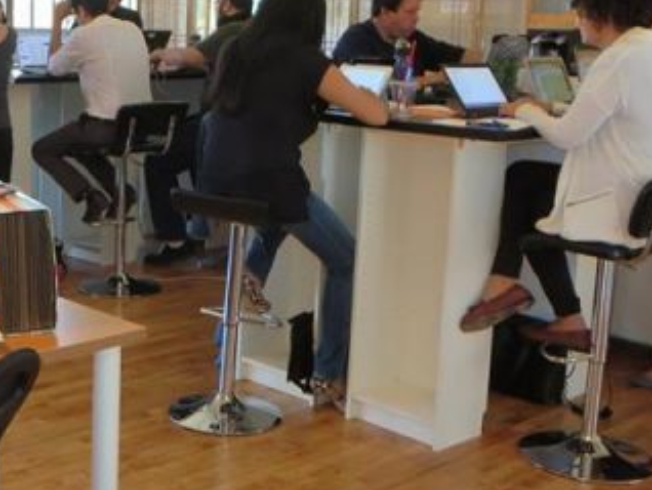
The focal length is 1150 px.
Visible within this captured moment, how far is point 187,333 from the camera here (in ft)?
16.1

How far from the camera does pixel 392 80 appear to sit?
13.6 ft

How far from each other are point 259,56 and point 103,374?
153 cm

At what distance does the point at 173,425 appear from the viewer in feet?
12.7

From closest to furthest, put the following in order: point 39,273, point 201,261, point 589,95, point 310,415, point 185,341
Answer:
point 39,273 < point 589,95 < point 310,415 < point 185,341 < point 201,261

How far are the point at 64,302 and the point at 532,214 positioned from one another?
183 cm

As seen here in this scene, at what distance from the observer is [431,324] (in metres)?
3.87

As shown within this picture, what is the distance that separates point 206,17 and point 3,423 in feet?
21.1

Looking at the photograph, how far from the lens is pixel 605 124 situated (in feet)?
11.4

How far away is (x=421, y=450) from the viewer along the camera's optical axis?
379cm

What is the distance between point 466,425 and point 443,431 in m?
0.13

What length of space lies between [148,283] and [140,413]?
5.64ft

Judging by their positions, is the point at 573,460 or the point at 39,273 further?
the point at 573,460

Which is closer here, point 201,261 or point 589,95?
point 589,95

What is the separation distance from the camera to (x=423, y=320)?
12.8ft

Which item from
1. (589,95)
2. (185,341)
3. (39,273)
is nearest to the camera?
(39,273)

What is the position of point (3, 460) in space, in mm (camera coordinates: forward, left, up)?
(3489, 1000, -670)

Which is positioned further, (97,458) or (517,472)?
(517,472)

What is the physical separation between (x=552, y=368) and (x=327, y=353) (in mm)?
831

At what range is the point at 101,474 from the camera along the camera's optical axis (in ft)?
7.70

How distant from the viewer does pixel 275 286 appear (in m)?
4.46

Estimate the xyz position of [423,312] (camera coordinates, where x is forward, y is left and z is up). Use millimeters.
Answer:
(3883, -314, -222)

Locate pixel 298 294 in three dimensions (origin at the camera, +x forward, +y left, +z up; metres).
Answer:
(4.42, 0.11, -0.19)
